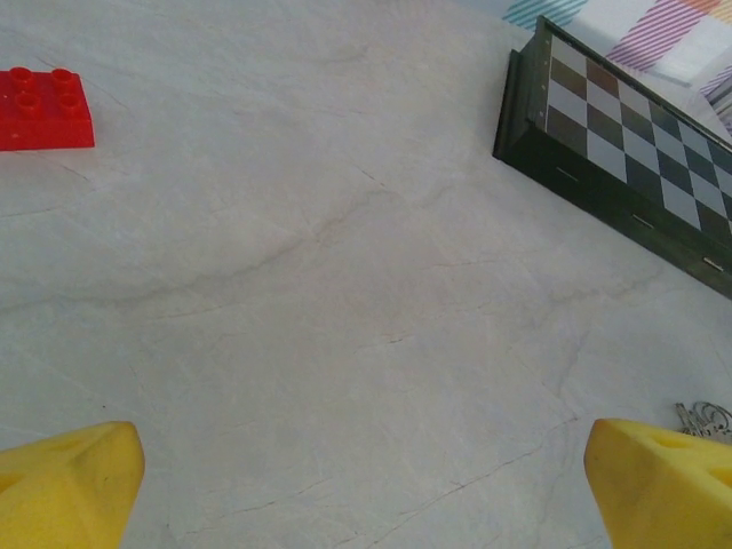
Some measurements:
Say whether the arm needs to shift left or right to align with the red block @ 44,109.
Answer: Left.
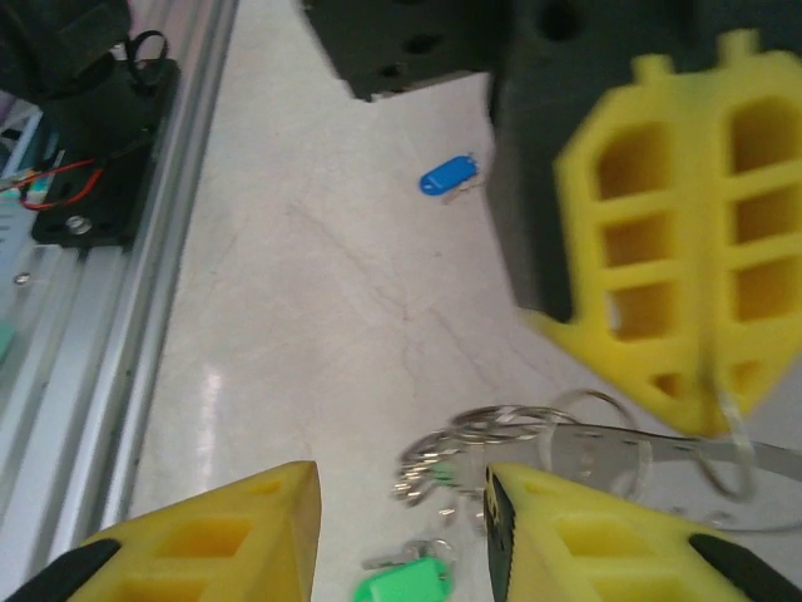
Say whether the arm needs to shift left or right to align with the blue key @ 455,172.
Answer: Right.
